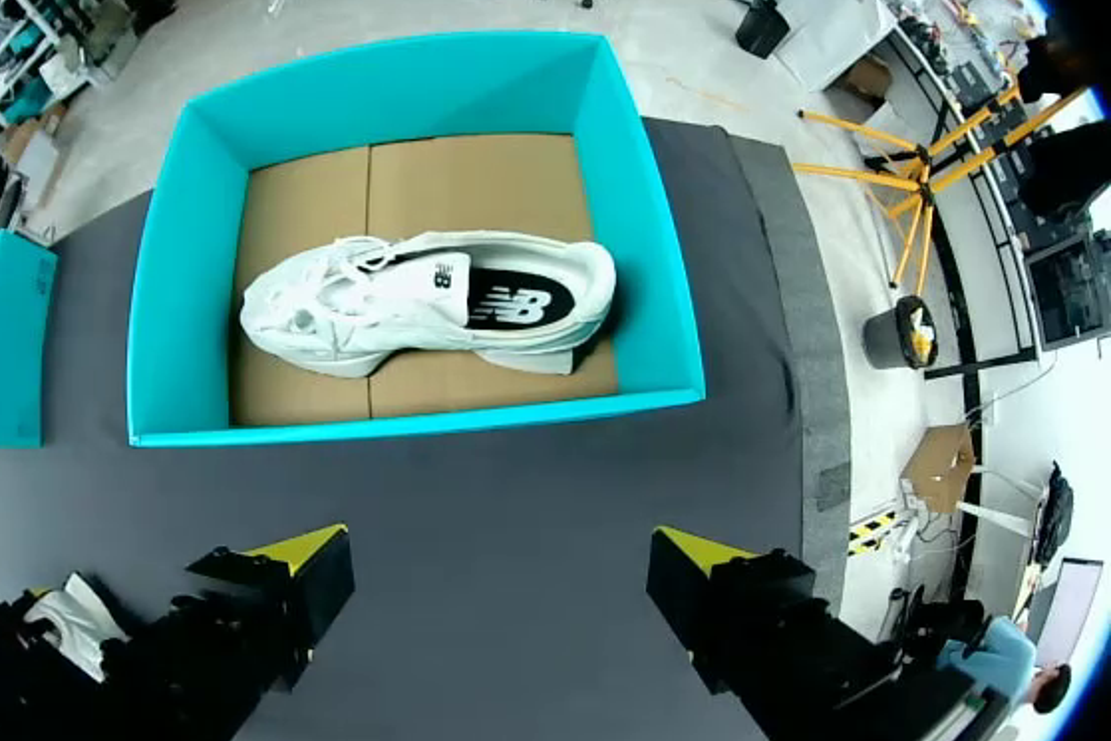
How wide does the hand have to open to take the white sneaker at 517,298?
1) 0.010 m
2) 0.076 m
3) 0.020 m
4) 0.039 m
2
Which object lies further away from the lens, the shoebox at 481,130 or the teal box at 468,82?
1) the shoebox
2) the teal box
1
